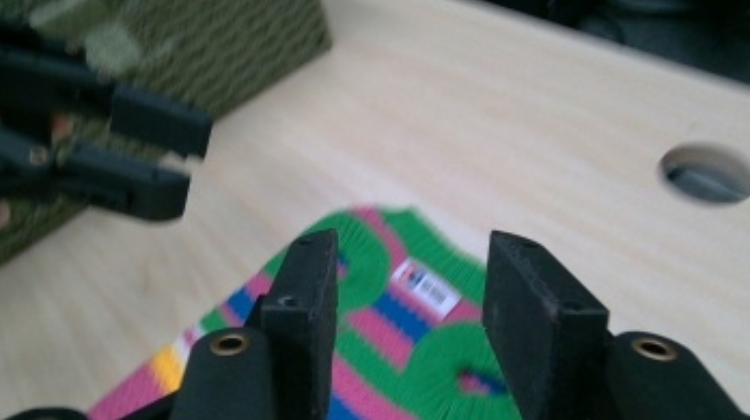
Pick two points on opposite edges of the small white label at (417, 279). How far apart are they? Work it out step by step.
Real span ≈ 3.7 cm
Edge pixels: (399, 265), (451, 307)
Apparent span = √((451 - 399)² + (307 - 265)²) = 67 px
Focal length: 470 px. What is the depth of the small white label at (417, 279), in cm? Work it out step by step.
Depth = focal length · real span / apparent span = 470 · 3.7 / 67 = 26.0 cm
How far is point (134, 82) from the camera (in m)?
0.329
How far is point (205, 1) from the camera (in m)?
0.334
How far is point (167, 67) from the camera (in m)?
0.339
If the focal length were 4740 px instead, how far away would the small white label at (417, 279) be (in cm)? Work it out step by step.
Depth = focal length · real span / apparent span = 4740 · 3.7 / 67 = 261.8 cm
